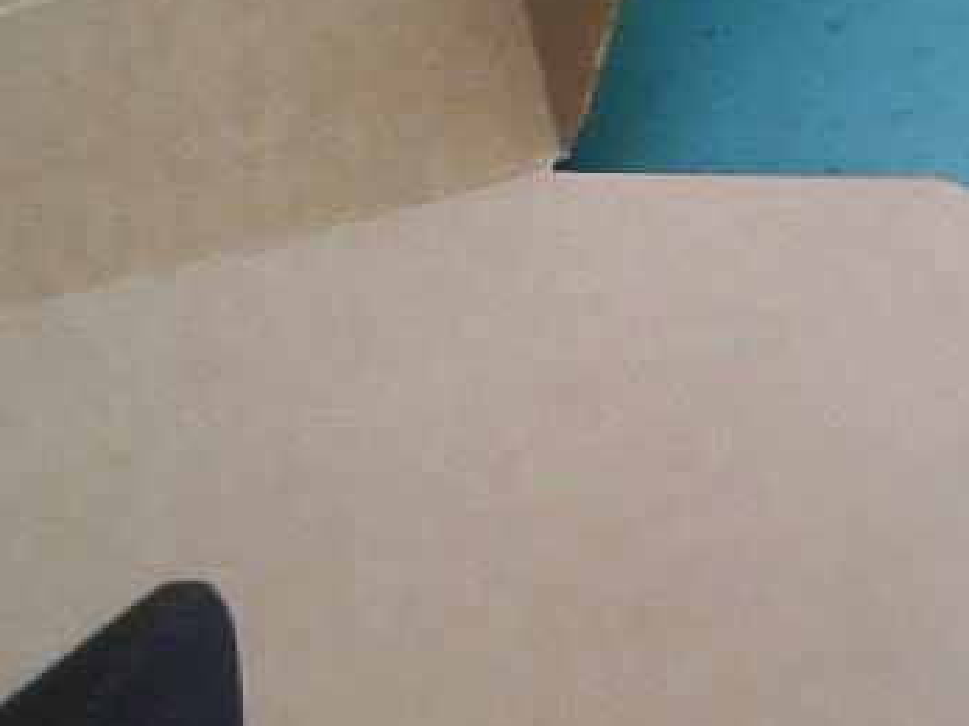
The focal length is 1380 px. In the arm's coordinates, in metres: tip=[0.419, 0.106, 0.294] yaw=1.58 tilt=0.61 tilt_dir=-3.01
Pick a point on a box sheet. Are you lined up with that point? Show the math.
Box sheet: at (428, 492)
Going straight down, the gripper lands at: (688, 669)
Error right in the image ≈ -0.065 m
Error up in the image ≈ 0.041 m
Image right, in the arm's axes = (cos(yaw), sin(yaw)) = (cos(1.58), sin(1.58)) = (-0.009, 1.000)
Image up, in the arm's axes = (-sin(yaw), cos(yaw)) = (-1.000, -0.009)
Move = error right × image right + error up × image up = -0.065 × (-0.009, 1.000) + 0.041 × (-1.000, -0.009) = (-0.040, -0.065) m
Target = tip + move = (0.419, 0.106) + (-0.040, -0.065) = (0.379, 0.041) m
Distance to move = √((-0.040)² + (-0.065)²) = 0.076 m
Lined up (within 0.02 m)? 0.076 ≥ 0.02, so no
